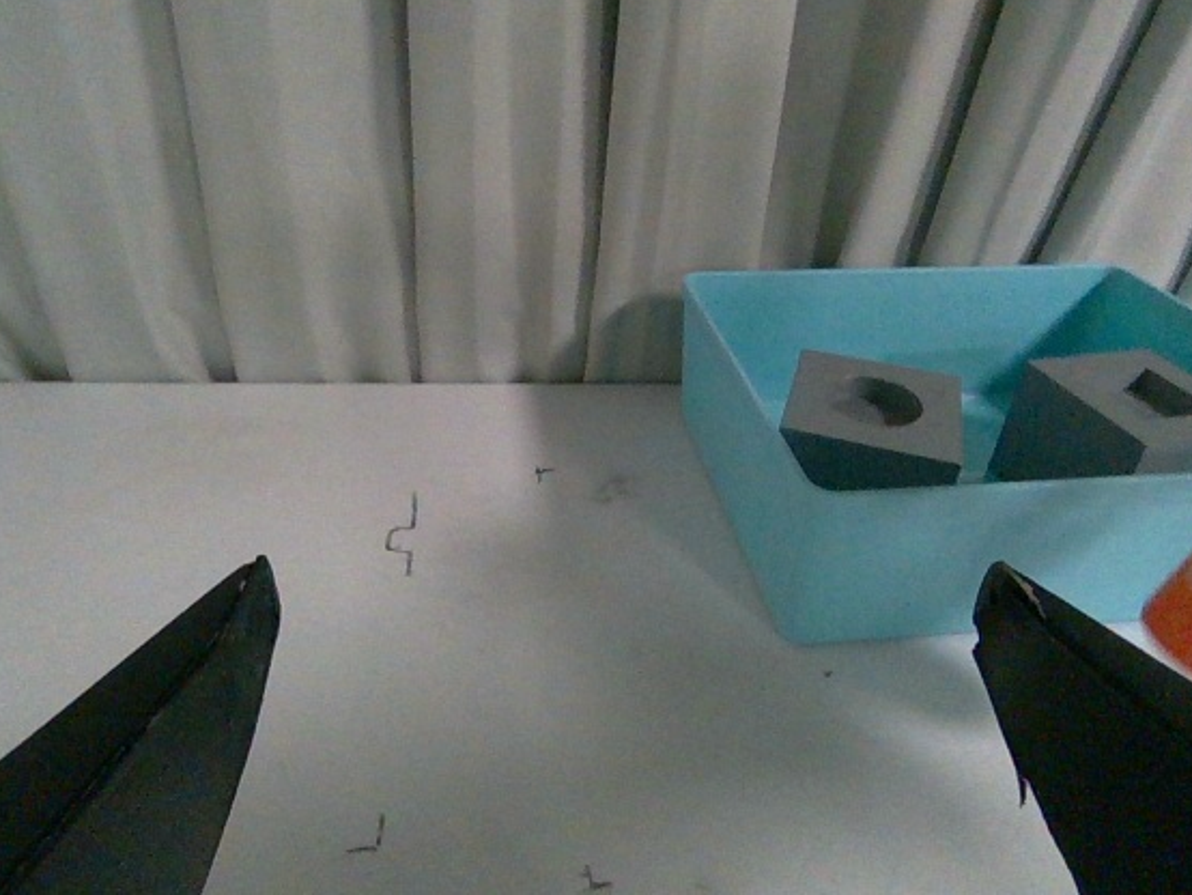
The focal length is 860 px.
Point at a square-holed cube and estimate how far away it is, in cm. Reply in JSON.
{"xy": [868, 422], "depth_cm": 47.0}
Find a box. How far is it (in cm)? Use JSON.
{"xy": [848, 562], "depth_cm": 39.4}
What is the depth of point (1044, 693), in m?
0.088
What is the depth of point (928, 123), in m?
0.538
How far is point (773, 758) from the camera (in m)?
0.377
